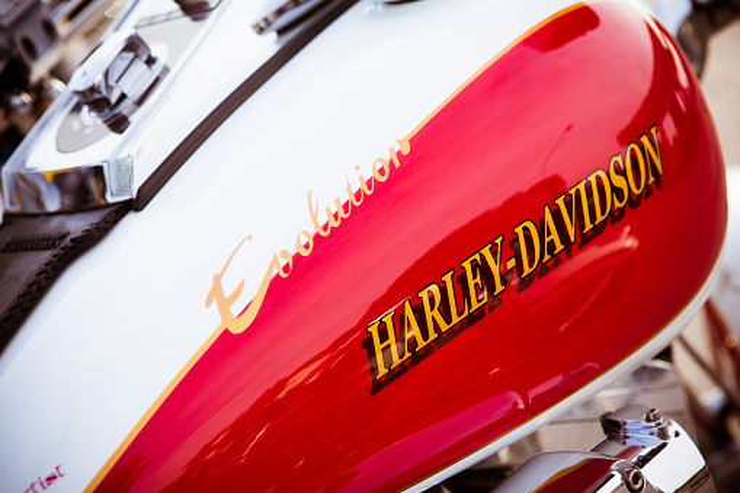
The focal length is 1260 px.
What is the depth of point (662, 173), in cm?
79.3
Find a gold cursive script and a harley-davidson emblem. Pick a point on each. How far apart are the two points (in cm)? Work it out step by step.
Gold cursive script: at (300, 245), depth ≈ 71.5 cm
Harley-davidson emblem: at (524, 262), depth ≈ 74.8 cm
Gap in the image plane ≈ 13.2 cm
Depth gap = 74.8 - 71.5 = 3.3 cm
Total distance = sqrt(gap in the image plane^2 + depth gap^2) = sqrt(13.2^2 + 3.3^2) = 13.6 cm
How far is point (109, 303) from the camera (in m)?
0.718
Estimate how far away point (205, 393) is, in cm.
68.8
